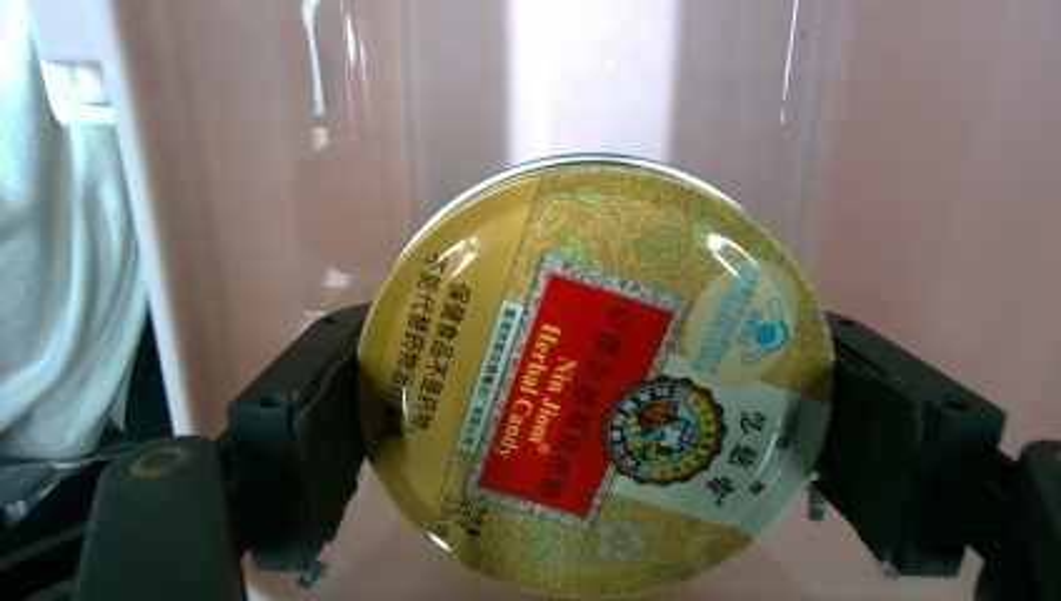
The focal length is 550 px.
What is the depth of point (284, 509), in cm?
6.4
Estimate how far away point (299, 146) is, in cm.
19.4
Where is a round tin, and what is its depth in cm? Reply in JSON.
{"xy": [594, 354], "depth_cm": 6.8}
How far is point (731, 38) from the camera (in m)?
0.180
